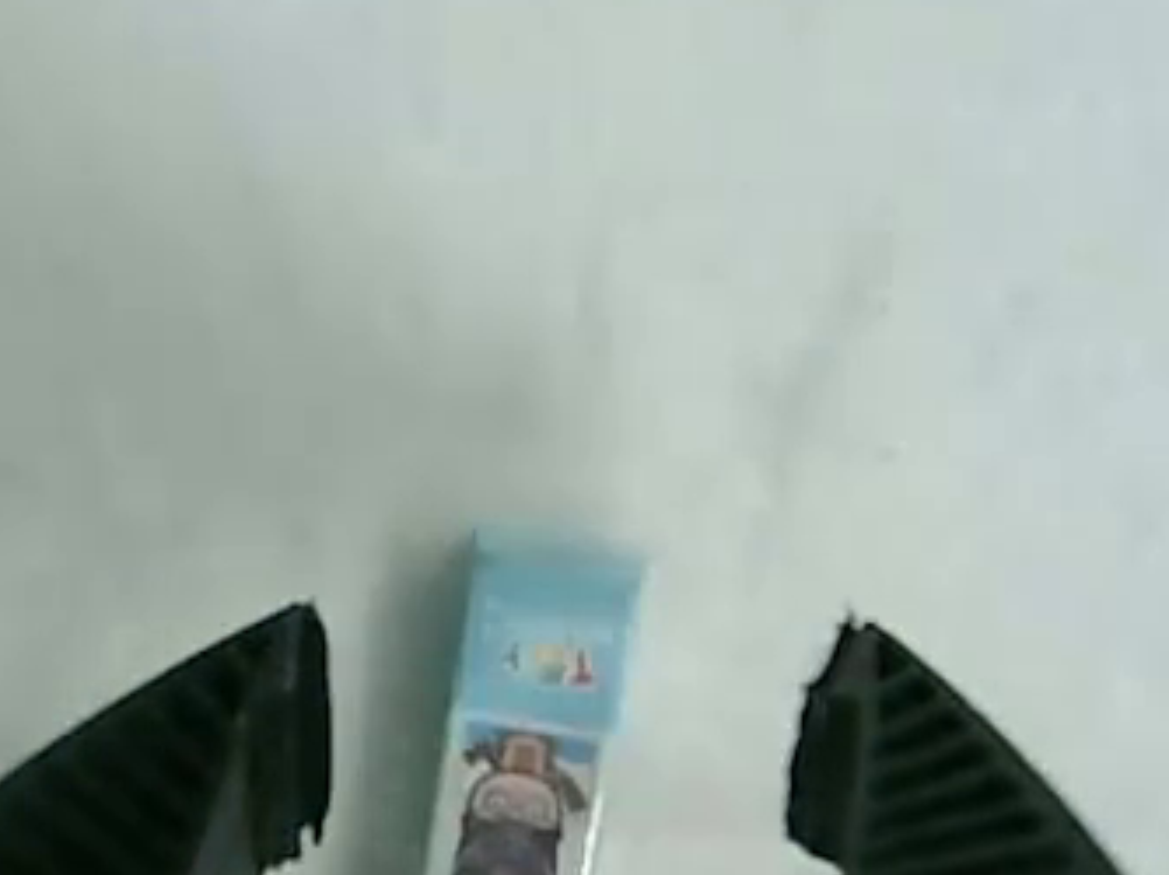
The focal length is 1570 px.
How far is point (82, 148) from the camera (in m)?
0.170
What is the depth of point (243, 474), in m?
0.169
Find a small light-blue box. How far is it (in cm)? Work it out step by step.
Location: (547, 600)
Opposite edges: (432, 847), (591, 872)
Size in the image = sqrt((591 - 432)^2 + (872 - 847)^2) = 161 px
Actual size: about 1.6 cm
Depth = focal length * actual size / size in the image = 1570 * 1.6 / 161 = 15.6 cm
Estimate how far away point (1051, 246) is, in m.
0.164
